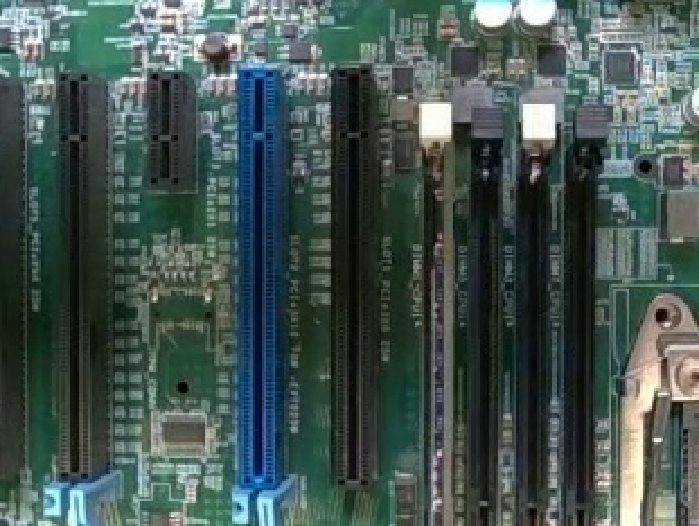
Compute the depth of pixel <643, 283> in camera coordinates.
Options: 19.2 cm | 7.8 cm | 12.2 cm | 30.0 cm
Answer:
19.2 cm
Pixel <260, 240>: less than 40 cm from camera?
Options: Yes | No
Answer:
Yes
Not the pixel distance, the real one: how far is pixel <260, 240> from pixel <201, 461>?
Options: 5.3 cm | 2.3 cm | 7.9 cm | 3.5 cm
Answer:
5.3 cm
Where along the depth axis is pixel <19, 518>, counting from the camera?
Options: 20.7 cm | 10.4 cm
Answer:
20.7 cm
What's the depth of pixel <618, 46> in this frame?
Options: 40.6 cm | 9.1 cm | 85.6 cm | 19.3 cm
Answer:
19.3 cm
does the camera sit more than 30 cm from pixel <531, 150>
Options: Yes | No
Answer:
No
